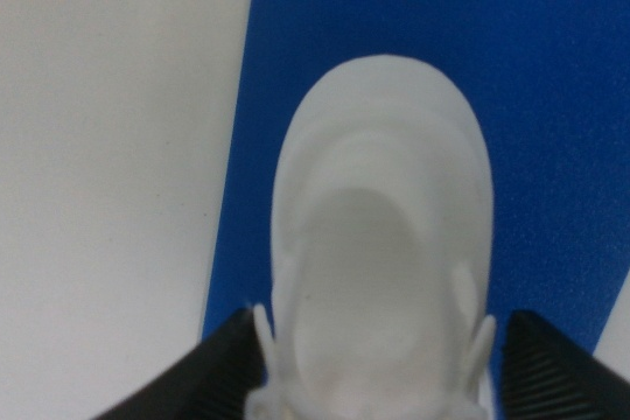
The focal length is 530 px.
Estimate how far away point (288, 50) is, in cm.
14.4
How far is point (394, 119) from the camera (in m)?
0.145
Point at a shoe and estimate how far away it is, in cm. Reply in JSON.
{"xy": [379, 233], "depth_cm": 13.8}
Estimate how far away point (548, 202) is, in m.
0.146
